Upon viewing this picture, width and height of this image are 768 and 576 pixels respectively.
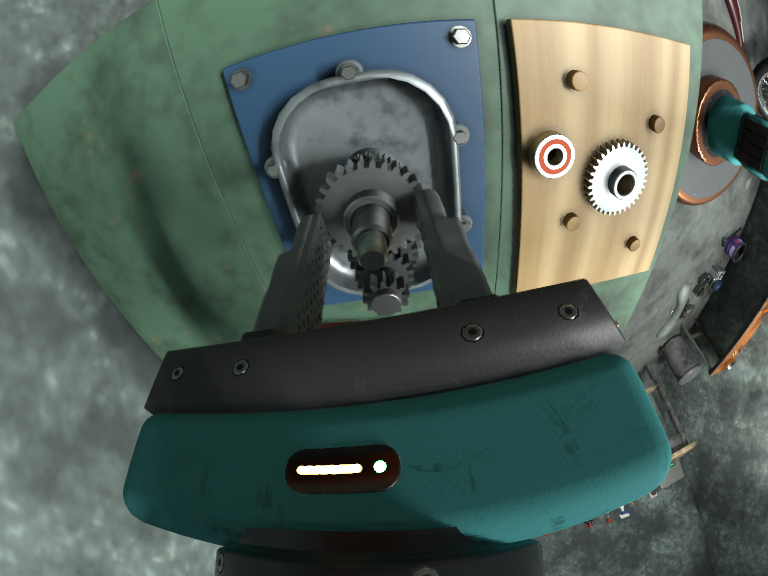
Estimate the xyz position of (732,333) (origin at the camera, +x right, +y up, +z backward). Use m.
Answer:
(2.612, -0.341, -1.376)

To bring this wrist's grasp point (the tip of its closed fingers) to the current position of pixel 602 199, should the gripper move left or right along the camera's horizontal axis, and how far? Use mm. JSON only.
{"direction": "right", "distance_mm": 172}

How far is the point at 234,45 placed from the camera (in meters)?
0.14

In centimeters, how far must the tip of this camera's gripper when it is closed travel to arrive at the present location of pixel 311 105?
7.9

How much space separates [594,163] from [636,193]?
0.173 feet

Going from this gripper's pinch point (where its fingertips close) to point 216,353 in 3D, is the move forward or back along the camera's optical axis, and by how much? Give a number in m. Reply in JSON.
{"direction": "back", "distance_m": 0.078}

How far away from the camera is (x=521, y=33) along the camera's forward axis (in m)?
0.14

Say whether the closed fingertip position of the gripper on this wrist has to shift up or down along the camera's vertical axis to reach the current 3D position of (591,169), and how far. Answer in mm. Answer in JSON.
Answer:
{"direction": "up", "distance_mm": 54}

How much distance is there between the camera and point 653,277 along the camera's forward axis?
145.7 cm

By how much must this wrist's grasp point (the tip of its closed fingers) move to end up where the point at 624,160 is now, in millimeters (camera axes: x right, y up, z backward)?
(183, 61, -28)

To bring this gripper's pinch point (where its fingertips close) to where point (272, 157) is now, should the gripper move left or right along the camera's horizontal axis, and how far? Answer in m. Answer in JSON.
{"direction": "left", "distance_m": 0.058}

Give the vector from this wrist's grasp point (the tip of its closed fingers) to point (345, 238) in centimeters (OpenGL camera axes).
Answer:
(-1.3, -0.8, -0.9)

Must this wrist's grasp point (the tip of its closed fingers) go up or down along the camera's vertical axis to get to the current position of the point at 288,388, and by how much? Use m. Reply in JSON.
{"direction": "down", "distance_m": 0.052}

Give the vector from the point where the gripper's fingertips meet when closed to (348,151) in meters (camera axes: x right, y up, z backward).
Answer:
(-0.015, 0.049, -0.030)

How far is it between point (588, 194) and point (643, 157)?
0.06 m

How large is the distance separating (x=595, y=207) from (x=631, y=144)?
0.193 ft

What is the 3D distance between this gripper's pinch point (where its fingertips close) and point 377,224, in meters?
0.02

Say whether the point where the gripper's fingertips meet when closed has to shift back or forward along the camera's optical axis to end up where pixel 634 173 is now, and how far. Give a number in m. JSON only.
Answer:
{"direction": "forward", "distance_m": 0.027}

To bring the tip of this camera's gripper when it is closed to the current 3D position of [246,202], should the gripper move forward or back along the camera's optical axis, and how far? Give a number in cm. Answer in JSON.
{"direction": "forward", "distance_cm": 6.4}

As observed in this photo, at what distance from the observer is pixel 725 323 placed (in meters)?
1.45
